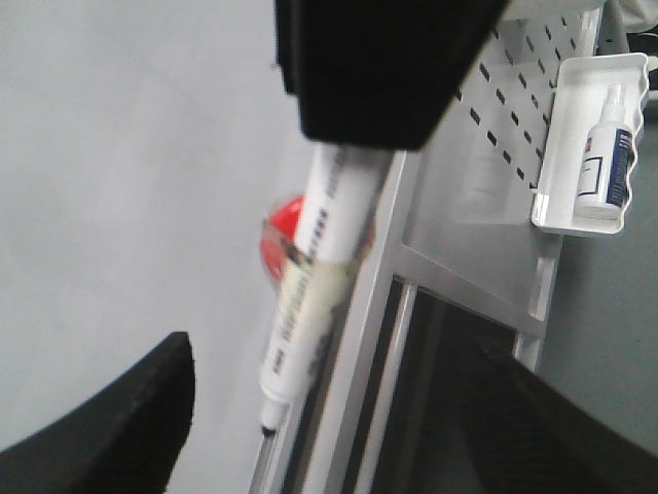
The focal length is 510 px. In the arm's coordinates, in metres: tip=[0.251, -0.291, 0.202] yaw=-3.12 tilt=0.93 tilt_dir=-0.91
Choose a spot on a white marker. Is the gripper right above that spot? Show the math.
White marker: pixel (348, 174)
Spot straight below the gripper: (327, 370)
Gap right in the image: about 0.026 m
Gap up in the image: about 0.031 m
Image right, in the arm's axes = (cos(yaw), sin(yaw)) = (cos(-3.12), sin(-3.12)) = (-1.000, -0.022)
Image up, in the arm's axes = (-sin(yaw), cos(yaw)) = (0.022, -1.000)
Move = gap right * image right + gap up * image up = 0.026 * (-1.000, -0.022) + 0.031 * (0.022, -1.000) = (-0.025, -0.032) m
New position = tip + move = (0.251, -0.291) + (-0.025, -0.032) = (0.226, -0.323) m
Distance to move = sqrt((-0.025)^2 + (-0.032)^2) = 0.041 m
Lined up (within 0.02 m)? 0.041 >= 0.02, so no
